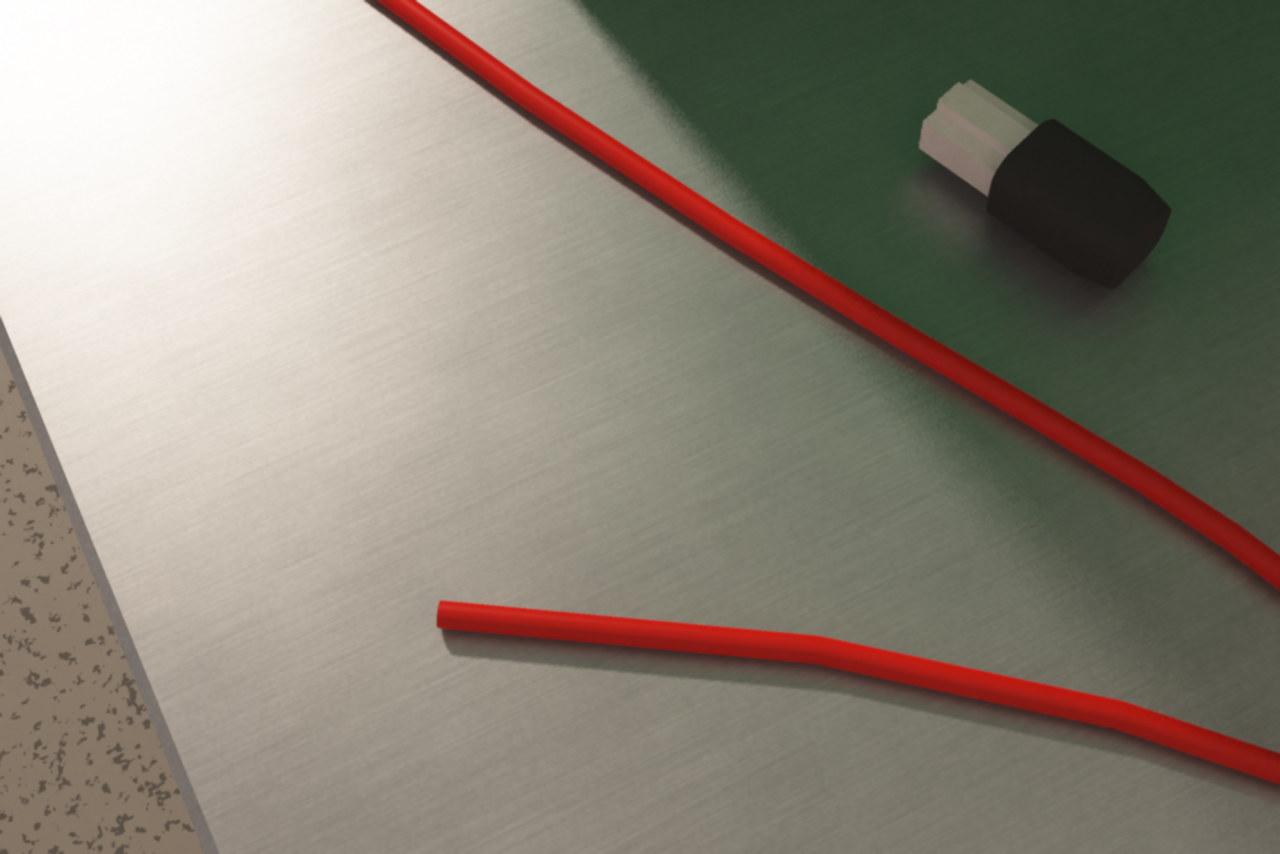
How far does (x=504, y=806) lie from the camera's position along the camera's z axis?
244mm

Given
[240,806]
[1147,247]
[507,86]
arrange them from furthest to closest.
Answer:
1. [507,86]
2. [1147,247]
3. [240,806]

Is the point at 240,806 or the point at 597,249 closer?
the point at 240,806

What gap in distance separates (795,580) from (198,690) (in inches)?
3.34

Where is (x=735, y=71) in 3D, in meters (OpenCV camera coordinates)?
(0.016, -0.059, 0.304)

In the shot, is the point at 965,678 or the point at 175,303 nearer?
the point at 965,678

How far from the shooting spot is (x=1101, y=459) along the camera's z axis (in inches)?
10.35

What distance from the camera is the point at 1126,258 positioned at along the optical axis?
27.2cm

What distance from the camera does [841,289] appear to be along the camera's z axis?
0.910ft

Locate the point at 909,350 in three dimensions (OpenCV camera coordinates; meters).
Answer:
(0.040, -0.011, 0.274)

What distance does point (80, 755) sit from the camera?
3.509 feet

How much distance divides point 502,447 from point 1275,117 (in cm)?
13.7

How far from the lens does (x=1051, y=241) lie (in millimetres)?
277

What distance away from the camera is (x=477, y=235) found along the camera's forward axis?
289 millimetres

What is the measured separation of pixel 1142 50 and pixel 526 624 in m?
0.14

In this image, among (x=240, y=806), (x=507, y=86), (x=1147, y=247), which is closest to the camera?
(x=240, y=806)

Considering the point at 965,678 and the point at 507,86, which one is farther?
the point at 507,86

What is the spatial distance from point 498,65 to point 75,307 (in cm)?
7.8

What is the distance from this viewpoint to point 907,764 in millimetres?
245

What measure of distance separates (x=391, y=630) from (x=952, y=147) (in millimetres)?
113

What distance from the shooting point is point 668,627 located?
0.825ft

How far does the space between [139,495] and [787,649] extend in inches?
3.85

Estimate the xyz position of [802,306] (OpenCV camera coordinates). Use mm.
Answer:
(25, -19, 281)
